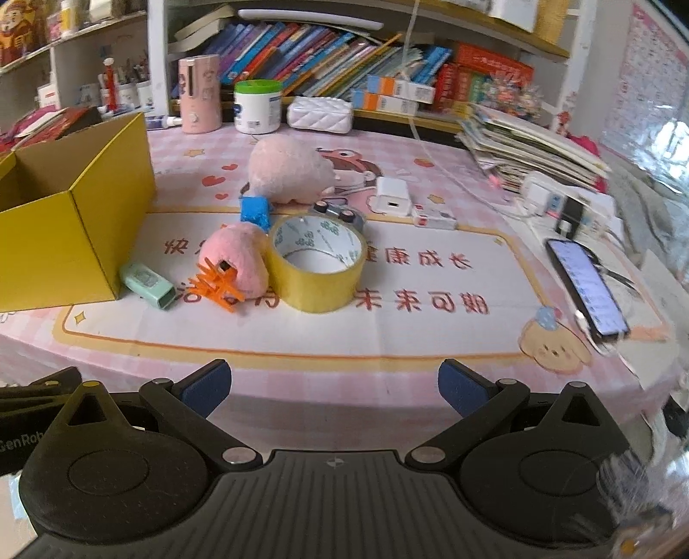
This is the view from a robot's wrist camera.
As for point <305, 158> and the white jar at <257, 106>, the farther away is the white jar at <257, 106>.
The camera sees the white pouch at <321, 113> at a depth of 0.548m.
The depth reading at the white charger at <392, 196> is 0.380m.
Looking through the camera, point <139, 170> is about 0.318m away.
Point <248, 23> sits 0.532m from the camera.
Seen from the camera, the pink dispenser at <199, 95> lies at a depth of 0.501m.
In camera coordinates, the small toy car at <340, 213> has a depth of 0.305m.
